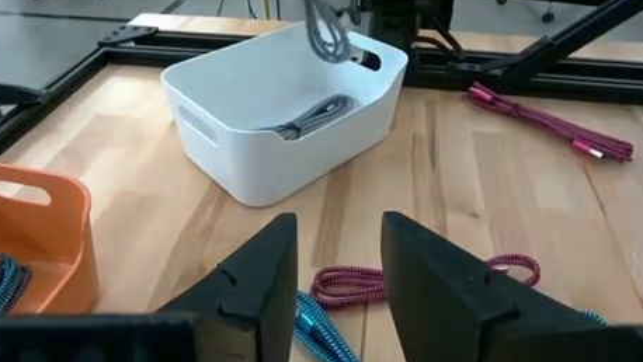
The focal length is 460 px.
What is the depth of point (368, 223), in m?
0.355
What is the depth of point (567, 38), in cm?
48.4
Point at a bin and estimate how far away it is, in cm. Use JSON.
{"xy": [252, 159], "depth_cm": 34.0}
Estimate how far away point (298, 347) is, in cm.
27.4
